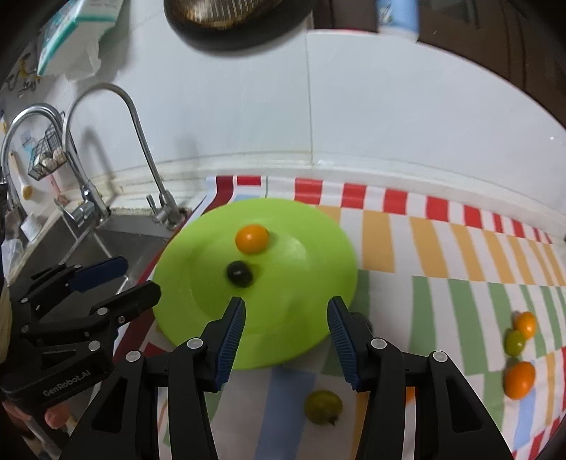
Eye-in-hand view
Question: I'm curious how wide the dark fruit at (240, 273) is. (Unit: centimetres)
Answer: 3.0

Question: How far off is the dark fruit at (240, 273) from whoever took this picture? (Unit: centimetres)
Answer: 21.0

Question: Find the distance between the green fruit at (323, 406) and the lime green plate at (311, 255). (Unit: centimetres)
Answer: 15.2

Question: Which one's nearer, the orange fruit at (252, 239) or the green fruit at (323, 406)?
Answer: green fruit

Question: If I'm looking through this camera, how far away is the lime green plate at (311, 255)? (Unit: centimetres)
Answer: 23.2

